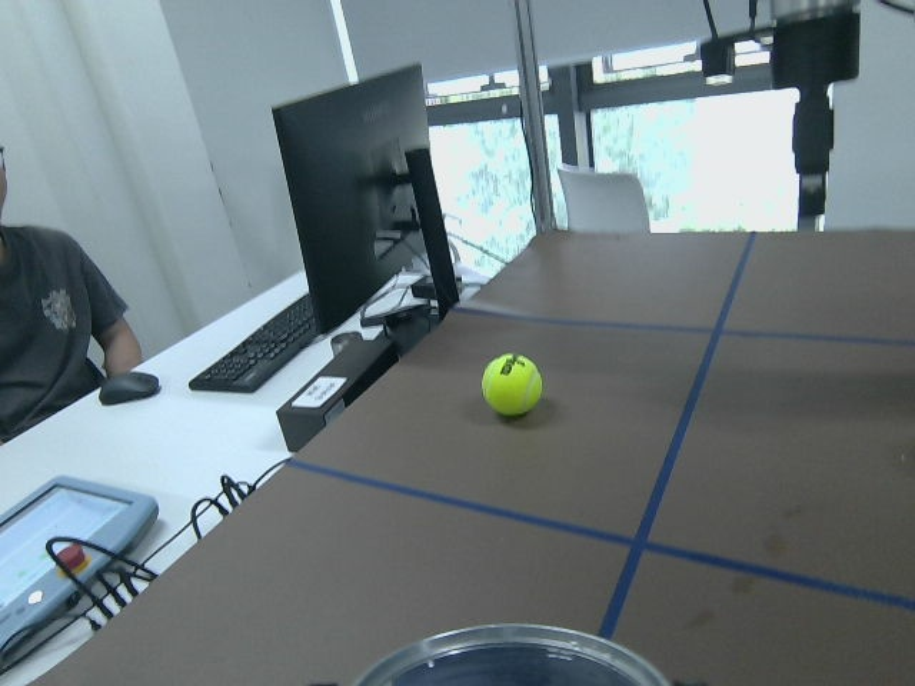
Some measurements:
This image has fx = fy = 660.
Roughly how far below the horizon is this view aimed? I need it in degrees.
Around 25°
